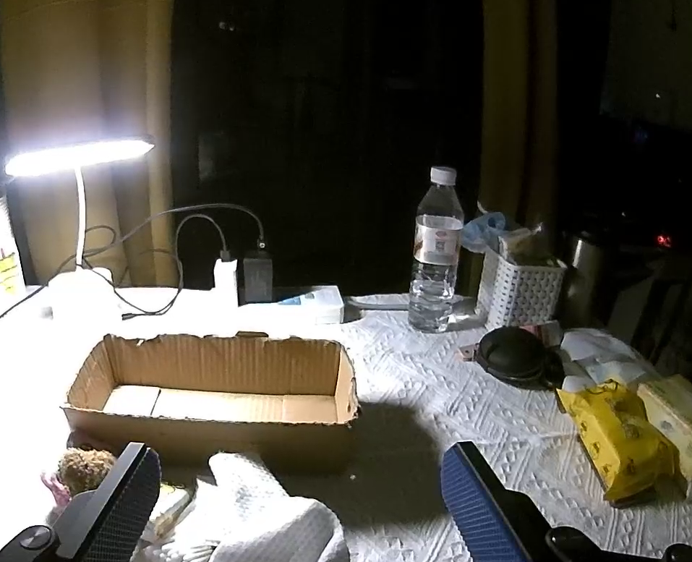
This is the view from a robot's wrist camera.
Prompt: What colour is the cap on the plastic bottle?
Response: The bottle's cap is white.

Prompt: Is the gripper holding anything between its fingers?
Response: No, the gripper's fingers are open and it isn't holding anything.

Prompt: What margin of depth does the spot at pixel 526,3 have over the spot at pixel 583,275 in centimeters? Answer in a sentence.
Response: Along the optical axis, the spot at pixel 526,3 lies beyond the spot at pixel 583,275 by 29 cm.

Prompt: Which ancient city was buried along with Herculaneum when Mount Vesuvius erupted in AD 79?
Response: The Roman city of Pompeii was buried in that eruption.

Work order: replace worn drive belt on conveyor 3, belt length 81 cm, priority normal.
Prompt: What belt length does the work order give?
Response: The work order gives a belt length of 81 cm.

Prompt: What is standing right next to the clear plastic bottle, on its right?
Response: A white woven-look basket

